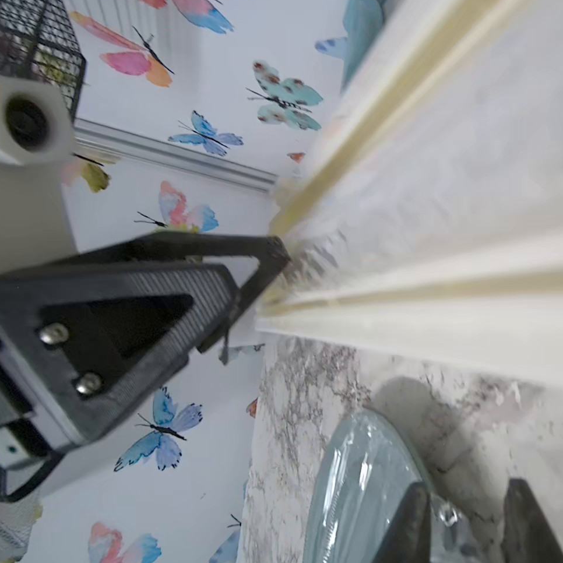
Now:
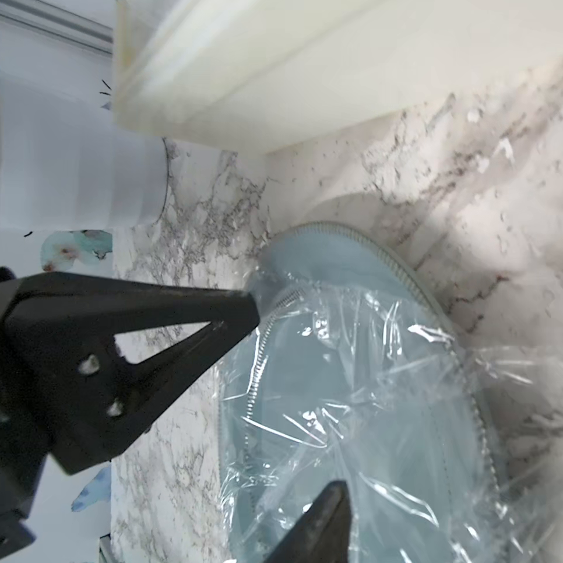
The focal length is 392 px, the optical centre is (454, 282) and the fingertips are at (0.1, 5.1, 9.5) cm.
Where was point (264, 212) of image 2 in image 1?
[356, 364]
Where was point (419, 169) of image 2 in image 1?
[457, 380]
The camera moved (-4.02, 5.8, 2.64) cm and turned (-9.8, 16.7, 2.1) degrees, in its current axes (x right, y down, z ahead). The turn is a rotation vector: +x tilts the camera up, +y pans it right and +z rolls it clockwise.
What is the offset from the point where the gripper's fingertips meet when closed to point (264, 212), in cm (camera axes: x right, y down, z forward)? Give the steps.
In image 1: (356, 364)
Lens distortion: small, but non-square pixels can throw off triangulation
Estimated depth ~ 26.1 cm
Right of the camera ~ -12.7 cm
Down from the camera ~ -4.4 cm
From the fingertips = (right, down, depth) - fingertips = (-12.7, -4.4, 26.1) - (0.1, 5.1, 9.5) = (-12.8, -9.5, 16.6) cm
Is that point where the fingertips would close? no
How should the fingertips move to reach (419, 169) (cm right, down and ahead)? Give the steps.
In image 1: (457, 380)
Lens distortion: small, but non-square pixels can throw off triangulation
Estimated depth ~ 16.7 cm
Right of the camera ~ -1.5 cm
Down from the camera ~ -4.5 cm
From the fingertips = (right, down, depth) - fingertips = (-1.5, -4.5, 16.7) - (0.1, 5.1, 9.5) = (-1.6, -9.6, 7.2) cm
Is that point where the fingertips would close? no
